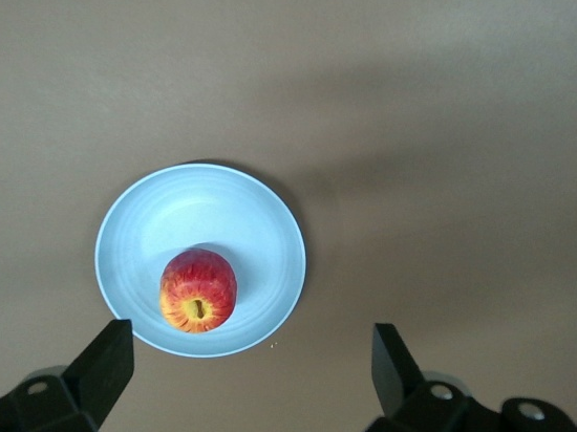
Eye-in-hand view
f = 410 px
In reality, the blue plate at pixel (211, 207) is 198 mm wide.
